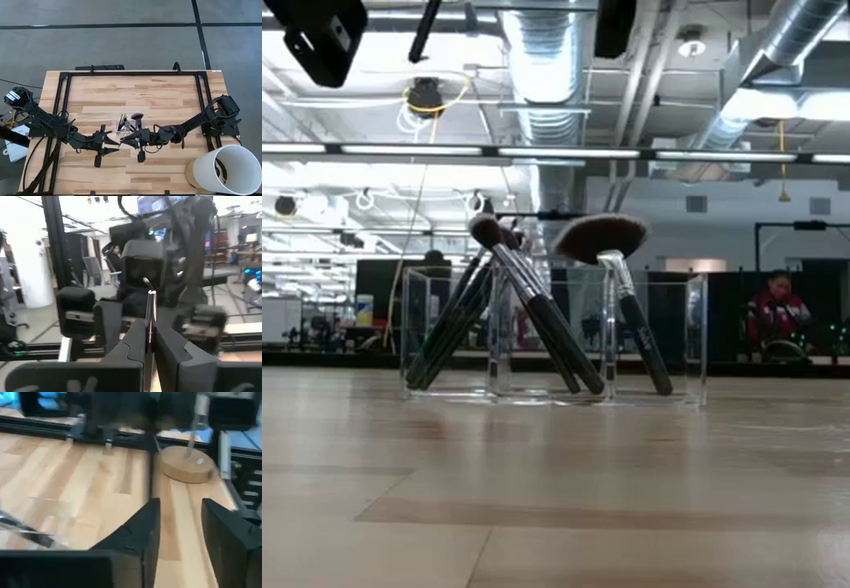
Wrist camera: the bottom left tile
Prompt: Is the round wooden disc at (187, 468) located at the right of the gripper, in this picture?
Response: yes

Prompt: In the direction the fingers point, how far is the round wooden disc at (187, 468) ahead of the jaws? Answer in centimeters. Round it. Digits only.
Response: 40

